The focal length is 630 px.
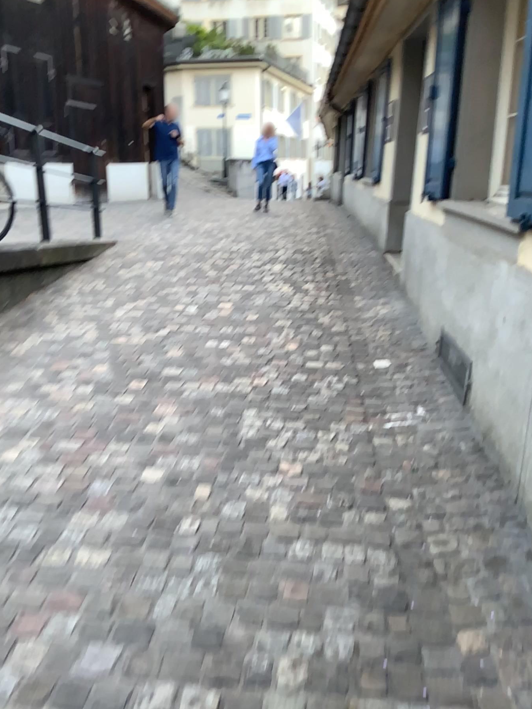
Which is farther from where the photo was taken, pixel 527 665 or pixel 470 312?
pixel 470 312

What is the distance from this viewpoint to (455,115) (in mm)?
3549

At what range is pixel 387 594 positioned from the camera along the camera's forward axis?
6.36ft

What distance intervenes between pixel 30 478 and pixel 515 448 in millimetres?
1898

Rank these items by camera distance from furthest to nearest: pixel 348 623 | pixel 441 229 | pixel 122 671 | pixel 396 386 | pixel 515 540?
pixel 441 229 → pixel 396 386 → pixel 515 540 → pixel 348 623 → pixel 122 671

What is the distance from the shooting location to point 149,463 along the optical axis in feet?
8.64

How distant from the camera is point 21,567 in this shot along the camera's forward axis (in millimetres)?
2030

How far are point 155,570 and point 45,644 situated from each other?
0.39 metres

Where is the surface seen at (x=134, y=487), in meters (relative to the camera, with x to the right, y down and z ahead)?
(-0.51, 0.52, 2.47)

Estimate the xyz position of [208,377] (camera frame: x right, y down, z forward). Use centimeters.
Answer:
(-31, 13, 348)

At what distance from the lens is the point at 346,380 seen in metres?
3.48

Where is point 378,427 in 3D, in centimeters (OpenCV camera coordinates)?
(53, 34, 296)

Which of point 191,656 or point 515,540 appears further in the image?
point 515,540

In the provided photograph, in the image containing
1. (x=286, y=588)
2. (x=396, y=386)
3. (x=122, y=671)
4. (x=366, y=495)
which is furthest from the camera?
(x=396, y=386)

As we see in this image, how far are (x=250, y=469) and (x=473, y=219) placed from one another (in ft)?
5.64

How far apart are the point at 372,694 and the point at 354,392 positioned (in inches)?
73.7

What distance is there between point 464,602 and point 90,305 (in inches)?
141

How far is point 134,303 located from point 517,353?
315 centimetres

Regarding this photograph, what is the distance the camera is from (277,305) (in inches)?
189

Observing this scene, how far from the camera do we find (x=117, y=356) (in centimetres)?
375

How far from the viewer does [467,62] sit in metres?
3.46

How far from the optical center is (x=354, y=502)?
2395 millimetres

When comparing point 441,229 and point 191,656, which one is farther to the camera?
point 441,229
